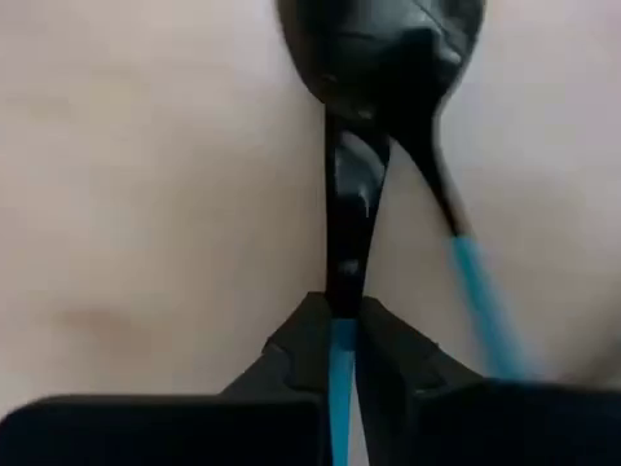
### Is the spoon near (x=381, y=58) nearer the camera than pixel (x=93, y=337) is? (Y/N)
Y

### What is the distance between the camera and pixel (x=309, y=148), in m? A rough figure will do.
0.11 m

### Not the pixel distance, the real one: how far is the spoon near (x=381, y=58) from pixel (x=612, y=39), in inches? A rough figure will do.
2 in

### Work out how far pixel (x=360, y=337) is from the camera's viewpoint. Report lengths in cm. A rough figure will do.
8 cm

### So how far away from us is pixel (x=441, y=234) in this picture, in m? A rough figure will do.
0.11 m

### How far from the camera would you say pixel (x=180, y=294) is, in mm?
122 mm

